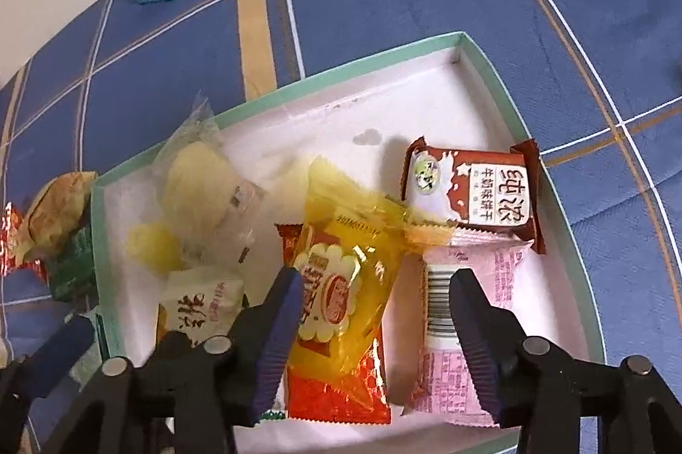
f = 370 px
1. If a person carried the yellow bread packet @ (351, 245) to the tray @ (358, 114), would they be moving it farther from the camera or closer to the camera?
Farther.
2. Considering only the vertical axis of the image, is the tray @ (358, 114) down or up from the yellow bread packet?
Up.
3. Is the yellow bread packet narrow enough to fit between fingers that open to 2.8 cm?
No.
